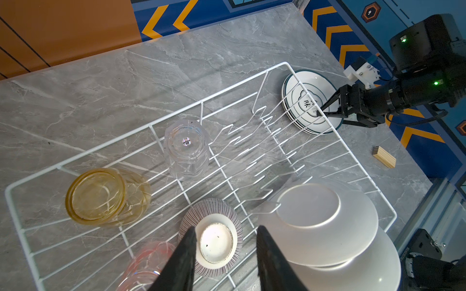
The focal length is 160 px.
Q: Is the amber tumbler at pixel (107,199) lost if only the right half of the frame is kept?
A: Yes.
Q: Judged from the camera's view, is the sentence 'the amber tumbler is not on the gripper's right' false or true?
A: True.
